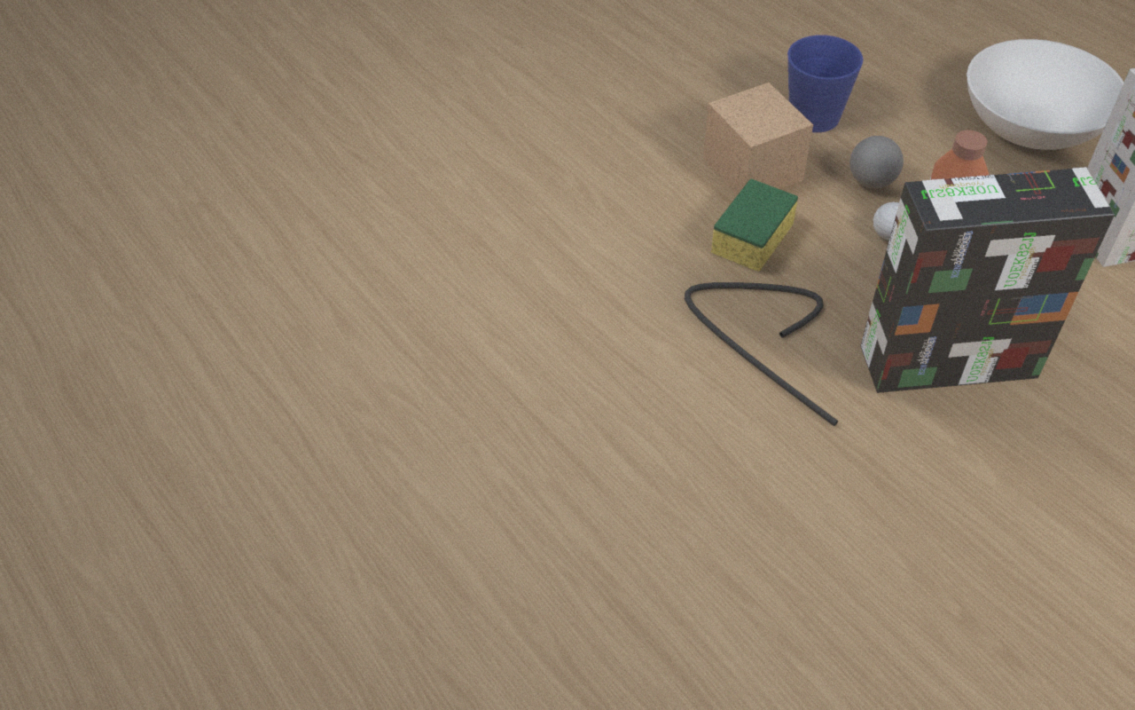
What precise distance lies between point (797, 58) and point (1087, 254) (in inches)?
18.53

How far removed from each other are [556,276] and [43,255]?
548 mm

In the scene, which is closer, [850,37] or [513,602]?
[513,602]

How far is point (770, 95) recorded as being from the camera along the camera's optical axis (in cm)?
124.7

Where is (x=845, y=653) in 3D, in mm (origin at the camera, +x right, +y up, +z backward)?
(221, -237, -908)

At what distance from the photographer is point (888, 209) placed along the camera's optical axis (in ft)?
3.889

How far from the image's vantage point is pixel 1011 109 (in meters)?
1.342

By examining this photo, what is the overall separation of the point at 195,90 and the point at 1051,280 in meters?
0.999

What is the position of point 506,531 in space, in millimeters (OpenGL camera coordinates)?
(-52, -152, -987)

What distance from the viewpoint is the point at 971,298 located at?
0.987 m

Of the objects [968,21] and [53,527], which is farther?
[968,21]

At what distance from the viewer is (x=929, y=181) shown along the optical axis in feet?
3.131

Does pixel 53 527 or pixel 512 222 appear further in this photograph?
pixel 512 222

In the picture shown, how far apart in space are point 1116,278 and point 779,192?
352mm

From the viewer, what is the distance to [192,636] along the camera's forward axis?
0.928 metres

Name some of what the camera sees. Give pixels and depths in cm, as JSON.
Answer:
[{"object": "sponge", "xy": [754, 224], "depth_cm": 117.1}, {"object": "bowl", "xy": [1042, 92], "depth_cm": 135.2}]

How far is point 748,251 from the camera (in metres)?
1.168

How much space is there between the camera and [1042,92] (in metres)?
1.352
